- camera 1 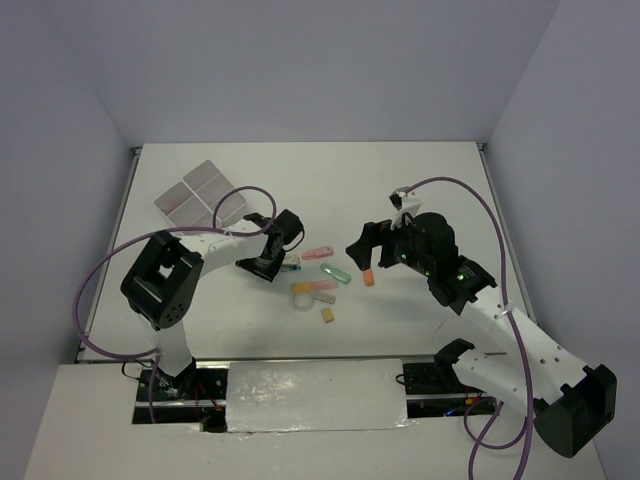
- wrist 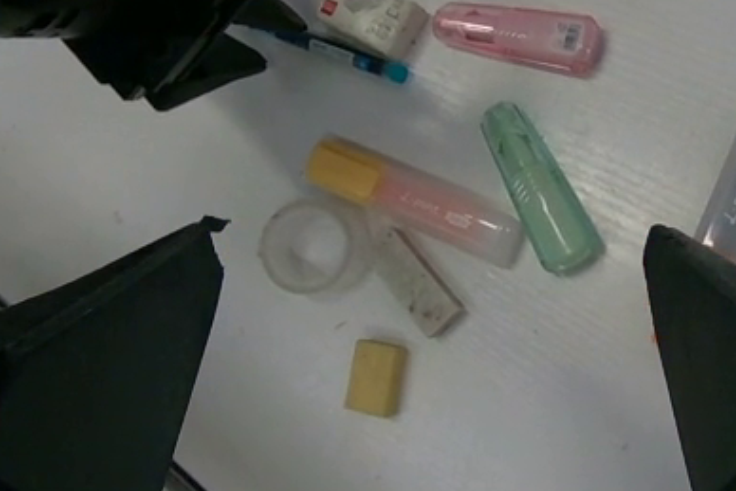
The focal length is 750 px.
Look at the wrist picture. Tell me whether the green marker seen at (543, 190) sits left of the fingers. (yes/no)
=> no
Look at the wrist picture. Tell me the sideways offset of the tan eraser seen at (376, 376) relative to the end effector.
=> left 0.033m
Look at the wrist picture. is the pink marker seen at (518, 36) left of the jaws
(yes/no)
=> no
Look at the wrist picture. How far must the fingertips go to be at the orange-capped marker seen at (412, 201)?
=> 0.208m
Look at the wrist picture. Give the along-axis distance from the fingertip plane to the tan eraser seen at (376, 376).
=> 0.059m
